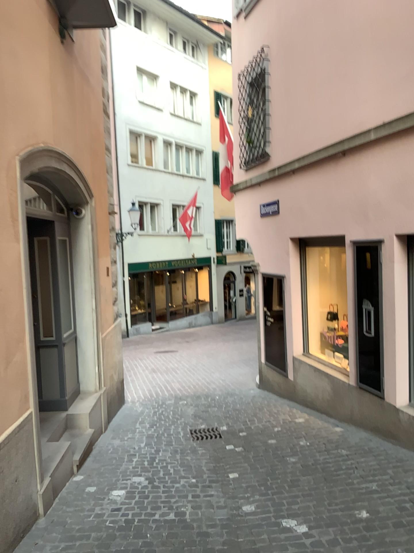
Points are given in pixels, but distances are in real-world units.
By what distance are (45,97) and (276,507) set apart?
12.6 feet

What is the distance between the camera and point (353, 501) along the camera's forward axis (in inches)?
136

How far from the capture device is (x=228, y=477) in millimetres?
4086

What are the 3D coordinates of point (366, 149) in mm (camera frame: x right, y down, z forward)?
(1642, -1300, 4781)

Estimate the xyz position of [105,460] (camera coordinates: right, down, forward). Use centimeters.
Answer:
(-100, 181, 453)

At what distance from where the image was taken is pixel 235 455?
15.1ft

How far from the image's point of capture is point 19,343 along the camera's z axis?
3.17 metres

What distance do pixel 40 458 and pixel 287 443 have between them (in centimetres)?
252

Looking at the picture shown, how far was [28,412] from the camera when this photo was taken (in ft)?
10.6

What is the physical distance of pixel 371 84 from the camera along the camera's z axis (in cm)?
468

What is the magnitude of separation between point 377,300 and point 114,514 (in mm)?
3187

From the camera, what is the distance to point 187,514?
11.2 ft

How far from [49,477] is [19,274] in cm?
172

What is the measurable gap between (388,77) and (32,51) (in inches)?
128

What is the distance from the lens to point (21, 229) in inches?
126

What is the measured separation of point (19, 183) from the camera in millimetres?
3201

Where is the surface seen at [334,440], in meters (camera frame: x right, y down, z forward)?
(1.33, 1.74, 4.86)
